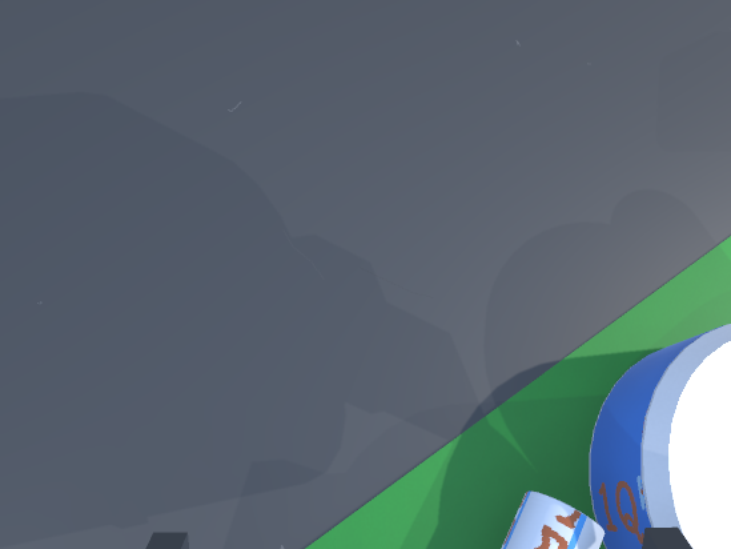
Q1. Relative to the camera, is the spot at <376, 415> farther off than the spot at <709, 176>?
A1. no

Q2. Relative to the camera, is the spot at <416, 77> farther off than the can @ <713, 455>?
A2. yes

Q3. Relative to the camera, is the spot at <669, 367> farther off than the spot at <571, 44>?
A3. no

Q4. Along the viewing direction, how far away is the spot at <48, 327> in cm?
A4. 16.6 cm

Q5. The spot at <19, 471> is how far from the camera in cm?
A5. 15.4 cm

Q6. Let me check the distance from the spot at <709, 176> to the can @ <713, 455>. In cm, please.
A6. 11.2 cm

